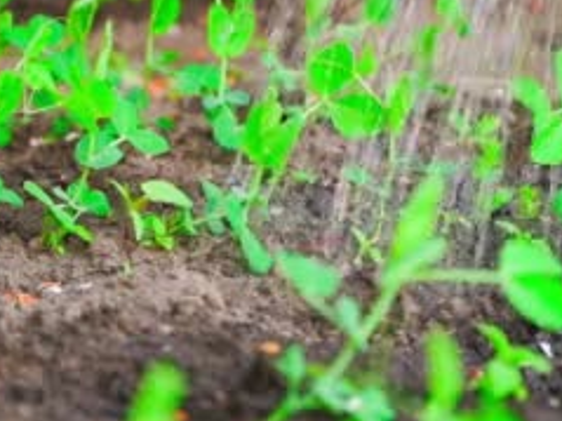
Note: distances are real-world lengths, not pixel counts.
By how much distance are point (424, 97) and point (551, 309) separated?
3.77ft

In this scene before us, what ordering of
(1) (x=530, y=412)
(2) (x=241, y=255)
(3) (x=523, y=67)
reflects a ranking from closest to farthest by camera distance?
(1) (x=530, y=412) → (2) (x=241, y=255) → (3) (x=523, y=67)

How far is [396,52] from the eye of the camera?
270 centimetres

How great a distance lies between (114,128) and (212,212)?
18 cm

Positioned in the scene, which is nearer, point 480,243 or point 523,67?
point 480,243

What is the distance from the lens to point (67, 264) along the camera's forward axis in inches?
91.6

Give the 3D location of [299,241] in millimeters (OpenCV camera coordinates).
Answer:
(24, 39, 2412)

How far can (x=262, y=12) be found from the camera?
11.5 ft

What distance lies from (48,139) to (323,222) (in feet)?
1.76

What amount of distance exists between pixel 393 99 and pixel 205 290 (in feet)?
1.05

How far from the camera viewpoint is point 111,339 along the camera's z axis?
6.64 ft

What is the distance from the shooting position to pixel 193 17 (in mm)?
3625

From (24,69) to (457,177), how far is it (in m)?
0.62

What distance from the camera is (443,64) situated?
3037 millimetres

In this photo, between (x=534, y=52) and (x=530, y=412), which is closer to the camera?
(x=530, y=412)

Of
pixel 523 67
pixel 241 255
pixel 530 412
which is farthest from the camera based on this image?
pixel 523 67

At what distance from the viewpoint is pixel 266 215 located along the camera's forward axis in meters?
2.45

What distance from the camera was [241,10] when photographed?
7.76 ft

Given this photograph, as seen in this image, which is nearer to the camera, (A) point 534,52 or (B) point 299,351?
(B) point 299,351

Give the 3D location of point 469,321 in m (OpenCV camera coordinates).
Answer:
(0.22, 0.13, 2.21)

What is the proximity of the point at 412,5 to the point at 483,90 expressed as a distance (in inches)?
17.5

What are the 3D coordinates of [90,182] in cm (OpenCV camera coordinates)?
(-26, -4, 258)

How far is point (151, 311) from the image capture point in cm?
213
